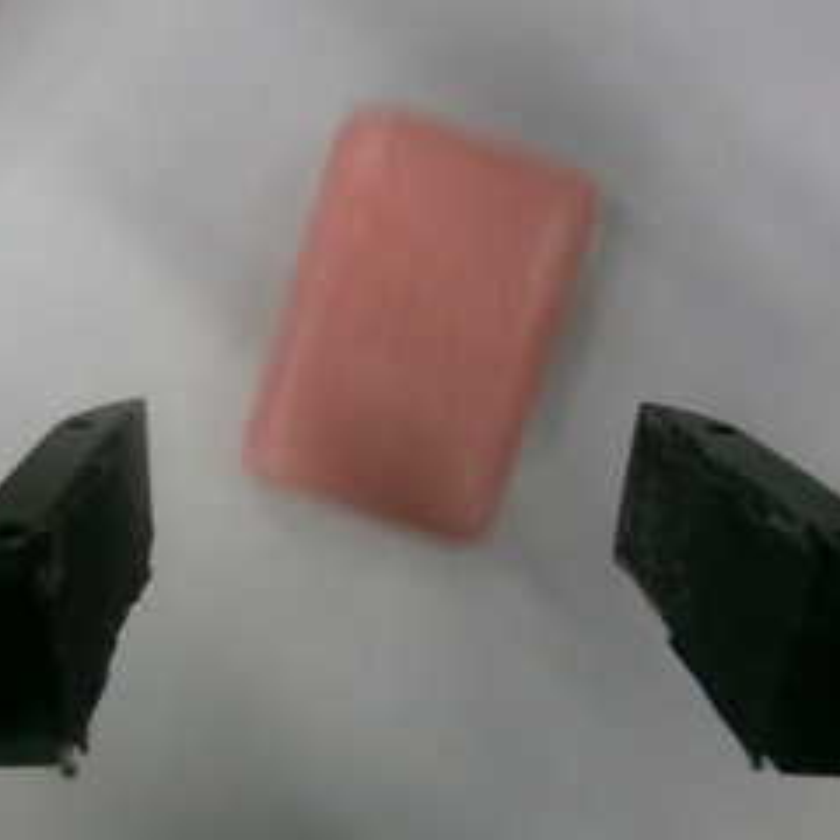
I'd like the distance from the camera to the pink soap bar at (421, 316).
Estimated at 14.4 centimetres.
